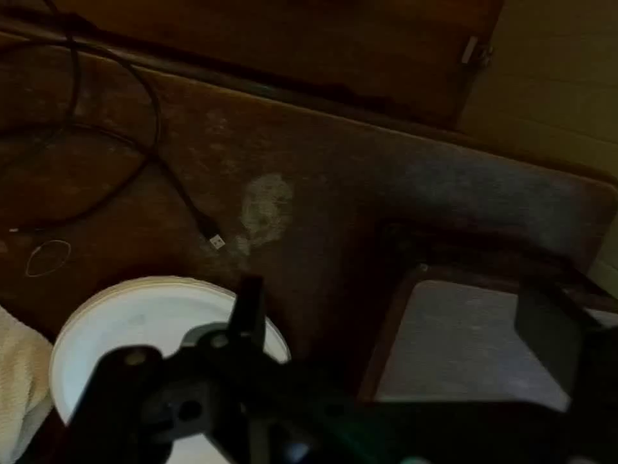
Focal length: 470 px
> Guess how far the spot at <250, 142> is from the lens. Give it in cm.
Approx. 46.3 cm.
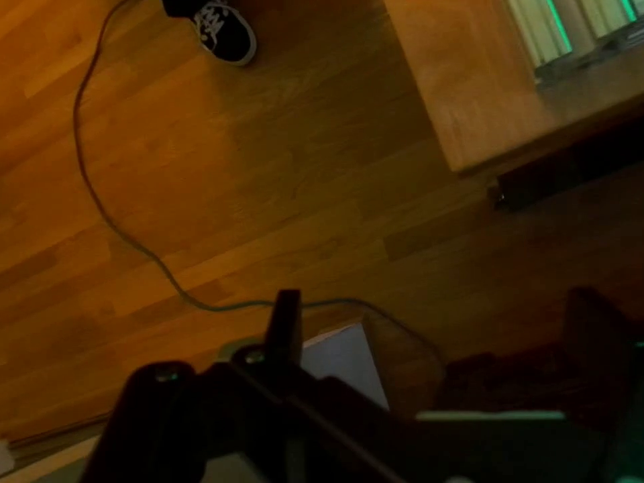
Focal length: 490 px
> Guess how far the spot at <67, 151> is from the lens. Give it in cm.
Approx. 131.1 cm.
